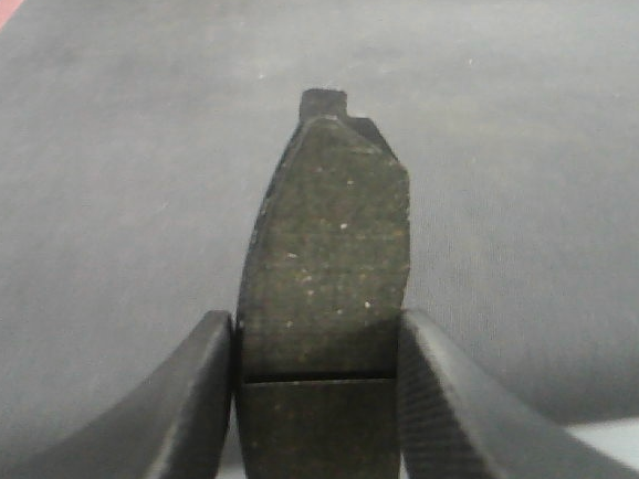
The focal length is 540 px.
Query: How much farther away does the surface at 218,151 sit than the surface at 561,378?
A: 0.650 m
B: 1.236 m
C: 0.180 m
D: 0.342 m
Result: C: 0.180 m
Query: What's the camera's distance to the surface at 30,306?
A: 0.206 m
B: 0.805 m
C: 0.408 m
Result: C: 0.408 m
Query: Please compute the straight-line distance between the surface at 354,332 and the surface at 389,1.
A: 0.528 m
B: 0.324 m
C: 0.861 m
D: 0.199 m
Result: C: 0.861 m
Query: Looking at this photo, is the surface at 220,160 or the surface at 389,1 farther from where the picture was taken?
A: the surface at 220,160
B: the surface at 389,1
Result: B: the surface at 389,1
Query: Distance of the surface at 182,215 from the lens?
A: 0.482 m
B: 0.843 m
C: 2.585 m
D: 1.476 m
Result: A: 0.482 m
